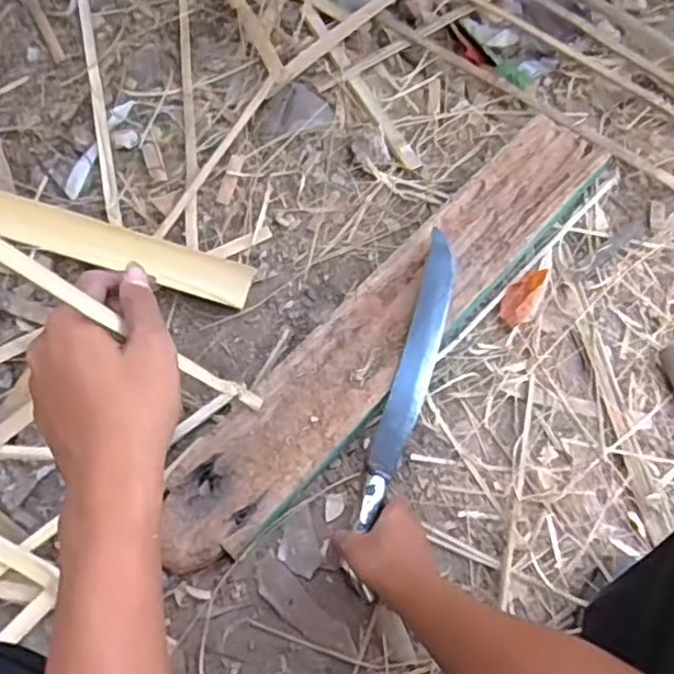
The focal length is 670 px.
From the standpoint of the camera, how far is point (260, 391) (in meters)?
0.74

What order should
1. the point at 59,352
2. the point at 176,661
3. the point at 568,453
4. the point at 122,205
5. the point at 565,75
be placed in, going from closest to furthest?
1. the point at 59,352
2. the point at 176,661
3. the point at 568,453
4. the point at 122,205
5. the point at 565,75

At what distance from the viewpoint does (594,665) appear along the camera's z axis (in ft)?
1.20

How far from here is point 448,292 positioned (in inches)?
29.72

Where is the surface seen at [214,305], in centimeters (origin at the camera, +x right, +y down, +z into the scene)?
(-14.7, -3.8, 80.9)

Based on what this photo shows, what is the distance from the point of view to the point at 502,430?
755 millimetres

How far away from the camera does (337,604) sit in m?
0.68

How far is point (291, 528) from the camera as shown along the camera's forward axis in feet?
2.31

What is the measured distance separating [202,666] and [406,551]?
0.26 m

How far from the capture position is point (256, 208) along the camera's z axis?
85.8cm

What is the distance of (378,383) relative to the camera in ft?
2.39

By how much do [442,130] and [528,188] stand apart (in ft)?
0.50

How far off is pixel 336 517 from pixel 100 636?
44.3cm

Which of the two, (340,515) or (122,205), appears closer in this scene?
(340,515)

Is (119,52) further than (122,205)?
Yes

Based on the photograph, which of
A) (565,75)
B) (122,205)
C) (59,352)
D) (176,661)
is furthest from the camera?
(565,75)

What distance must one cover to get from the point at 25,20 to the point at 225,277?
54.5 cm

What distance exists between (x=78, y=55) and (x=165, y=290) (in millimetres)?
420

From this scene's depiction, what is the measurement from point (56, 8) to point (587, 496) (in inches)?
39.20

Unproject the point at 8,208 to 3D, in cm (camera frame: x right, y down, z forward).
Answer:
(-38.3, -15.0, 78.4)

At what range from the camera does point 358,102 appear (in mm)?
920

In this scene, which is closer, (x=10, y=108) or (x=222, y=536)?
(x=222, y=536)

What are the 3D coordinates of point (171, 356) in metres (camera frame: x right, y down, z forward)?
(-0.088, 0.010, 0.360)
